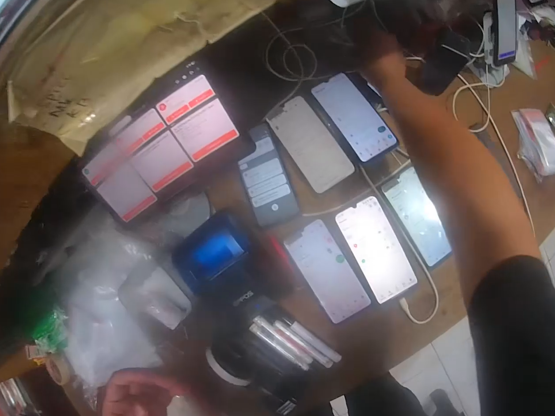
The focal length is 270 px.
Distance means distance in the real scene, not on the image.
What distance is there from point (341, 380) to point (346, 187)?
1.071 feet

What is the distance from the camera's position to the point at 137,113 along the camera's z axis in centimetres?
31.2

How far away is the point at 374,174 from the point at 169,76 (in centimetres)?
33.1

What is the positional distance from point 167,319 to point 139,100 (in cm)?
35.8

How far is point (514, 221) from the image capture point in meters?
0.154

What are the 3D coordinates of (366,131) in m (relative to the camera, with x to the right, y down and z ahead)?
(0.140, -0.126, 0.406)

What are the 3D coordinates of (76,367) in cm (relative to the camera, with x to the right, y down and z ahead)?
(-58.4, 42.5, 49.7)

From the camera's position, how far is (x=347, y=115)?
41.5 centimetres

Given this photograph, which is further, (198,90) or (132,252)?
(132,252)

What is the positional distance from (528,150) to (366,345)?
0.504 m

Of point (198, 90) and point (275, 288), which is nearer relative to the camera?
point (198, 90)

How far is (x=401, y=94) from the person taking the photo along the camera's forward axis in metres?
0.284

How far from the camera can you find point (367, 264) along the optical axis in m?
0.393

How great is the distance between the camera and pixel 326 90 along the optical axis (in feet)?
1.397

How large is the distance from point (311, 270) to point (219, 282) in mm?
152

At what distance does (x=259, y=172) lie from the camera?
428mm

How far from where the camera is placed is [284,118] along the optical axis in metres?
0.433

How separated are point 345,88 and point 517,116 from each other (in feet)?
1.242

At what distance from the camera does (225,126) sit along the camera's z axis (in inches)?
13.66

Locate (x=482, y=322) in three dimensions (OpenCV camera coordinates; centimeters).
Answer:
(15.9, 8.8, 15.2)
